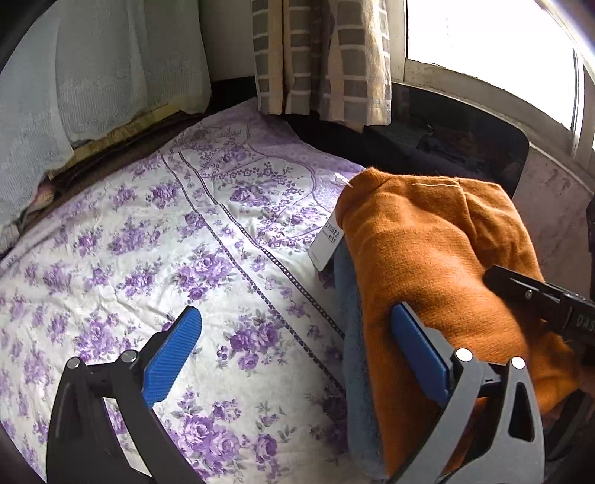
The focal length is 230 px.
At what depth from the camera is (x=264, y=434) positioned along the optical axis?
0.383 feet

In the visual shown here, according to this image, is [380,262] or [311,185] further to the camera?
[311,185]

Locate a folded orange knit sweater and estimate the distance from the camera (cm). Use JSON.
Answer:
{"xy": [439, 261], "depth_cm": 10.5}

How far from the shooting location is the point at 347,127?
0.44 meters

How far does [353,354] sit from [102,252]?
0.34m

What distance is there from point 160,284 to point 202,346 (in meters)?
0.09

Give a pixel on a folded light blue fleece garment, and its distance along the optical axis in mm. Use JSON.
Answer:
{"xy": [357, 372], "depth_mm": 119}

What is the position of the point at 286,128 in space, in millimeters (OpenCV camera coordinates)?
(-16, -251, 452)

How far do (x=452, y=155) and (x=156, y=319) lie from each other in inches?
23.24

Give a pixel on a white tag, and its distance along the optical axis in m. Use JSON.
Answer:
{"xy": [327, 244], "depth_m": 0.212}

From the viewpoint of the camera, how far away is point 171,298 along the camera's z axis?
0.20m

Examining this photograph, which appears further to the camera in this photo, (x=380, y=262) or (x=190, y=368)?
(x=190, y=368)

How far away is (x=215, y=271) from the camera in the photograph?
229 millimetres

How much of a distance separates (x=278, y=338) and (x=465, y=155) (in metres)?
0.49

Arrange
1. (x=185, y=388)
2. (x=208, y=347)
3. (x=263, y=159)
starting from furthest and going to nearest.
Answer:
(x=263, y=159) → (x=208, y=347) → (x=185, y=388)

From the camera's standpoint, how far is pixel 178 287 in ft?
0.70

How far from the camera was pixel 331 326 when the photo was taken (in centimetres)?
18.3

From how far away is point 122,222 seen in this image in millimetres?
281

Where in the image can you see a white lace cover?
[93, 75]

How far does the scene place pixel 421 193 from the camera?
0.472 ft

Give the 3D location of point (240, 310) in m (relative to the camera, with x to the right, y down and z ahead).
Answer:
(-0.049, 0.059, 0.196)

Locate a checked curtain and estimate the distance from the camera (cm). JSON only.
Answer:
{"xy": [320, 56], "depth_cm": 29.2}
